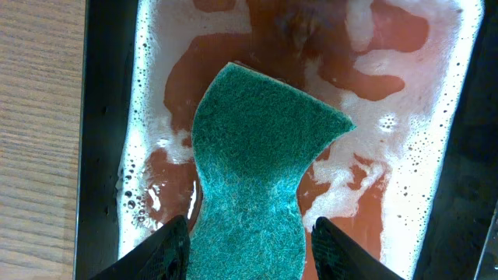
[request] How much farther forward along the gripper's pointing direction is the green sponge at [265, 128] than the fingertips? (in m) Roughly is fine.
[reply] 0.03 m.
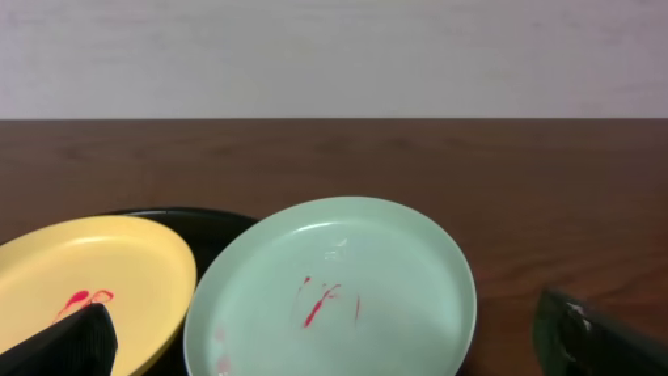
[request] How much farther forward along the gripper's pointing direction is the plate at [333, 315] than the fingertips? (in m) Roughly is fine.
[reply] 0.14 m.
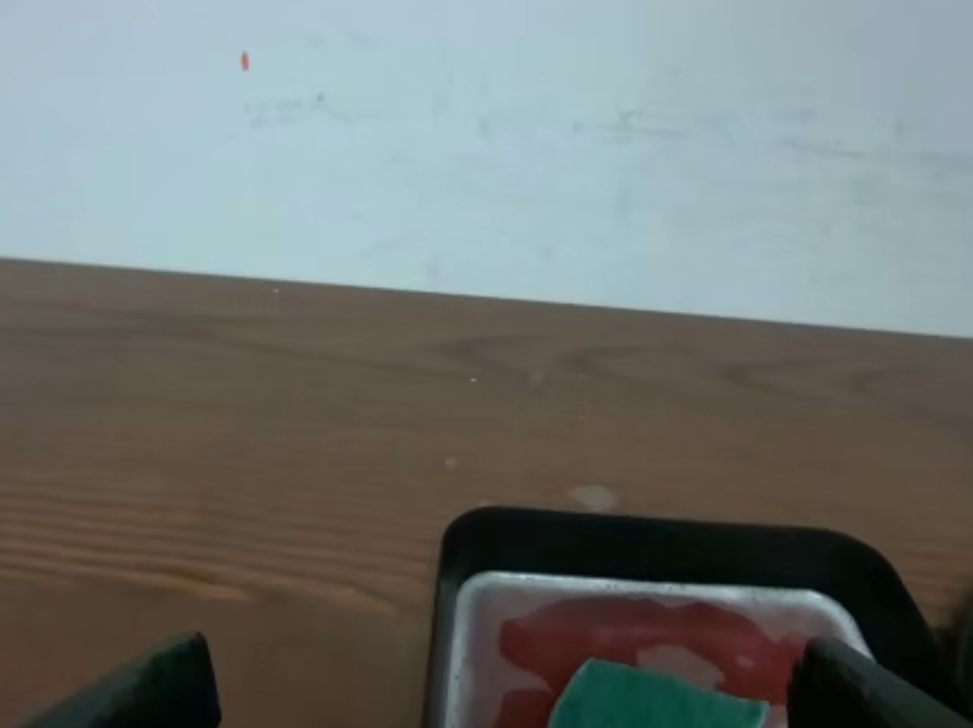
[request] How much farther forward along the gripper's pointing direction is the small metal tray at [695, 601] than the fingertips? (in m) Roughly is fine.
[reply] 0.18 m.
